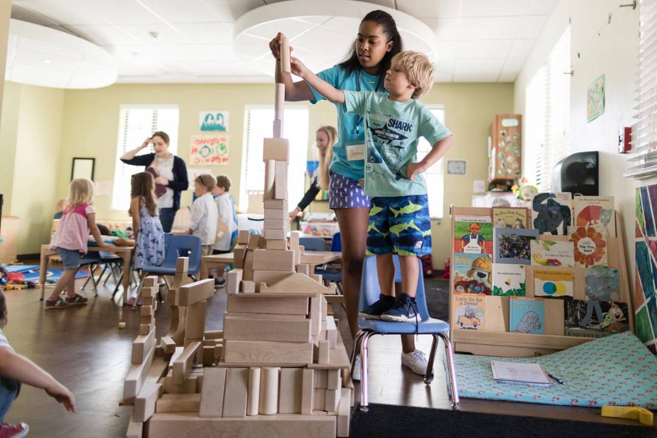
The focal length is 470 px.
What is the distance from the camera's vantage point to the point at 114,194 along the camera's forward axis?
7965 millimetres

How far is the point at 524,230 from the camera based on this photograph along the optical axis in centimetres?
251

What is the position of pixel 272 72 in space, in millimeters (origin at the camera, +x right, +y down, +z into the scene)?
(-735, -1939, 6195)

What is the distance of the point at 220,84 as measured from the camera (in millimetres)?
7797

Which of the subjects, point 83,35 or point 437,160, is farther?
point 83,35

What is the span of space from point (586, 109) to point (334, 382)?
3044mm

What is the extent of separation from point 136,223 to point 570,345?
127 inches

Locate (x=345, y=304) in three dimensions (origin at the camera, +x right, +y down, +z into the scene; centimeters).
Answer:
(8, 38, 211)

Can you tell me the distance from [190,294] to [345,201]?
793 mm

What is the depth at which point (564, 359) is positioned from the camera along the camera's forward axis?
7.22ft

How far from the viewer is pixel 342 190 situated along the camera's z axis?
1957mm

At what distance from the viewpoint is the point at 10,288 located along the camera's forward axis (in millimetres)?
4414

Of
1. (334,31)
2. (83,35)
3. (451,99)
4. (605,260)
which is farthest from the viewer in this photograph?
(451,99)

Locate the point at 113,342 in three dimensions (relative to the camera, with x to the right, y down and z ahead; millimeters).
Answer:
(-1148, 661, 2506)

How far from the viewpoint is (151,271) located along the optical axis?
3.72 m

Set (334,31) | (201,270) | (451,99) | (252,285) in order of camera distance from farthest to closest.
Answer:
(451,99)
(334,31)
(201,270)
(252,285)

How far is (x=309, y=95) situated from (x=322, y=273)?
2011 mm

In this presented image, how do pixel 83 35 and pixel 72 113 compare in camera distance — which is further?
pixel 72 113

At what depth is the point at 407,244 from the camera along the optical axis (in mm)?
1700

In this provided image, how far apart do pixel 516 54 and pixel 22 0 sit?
5.86 metres

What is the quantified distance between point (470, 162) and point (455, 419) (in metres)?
6.05

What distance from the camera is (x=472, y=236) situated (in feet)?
8.37

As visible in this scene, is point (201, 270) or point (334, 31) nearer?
point (201, 270)
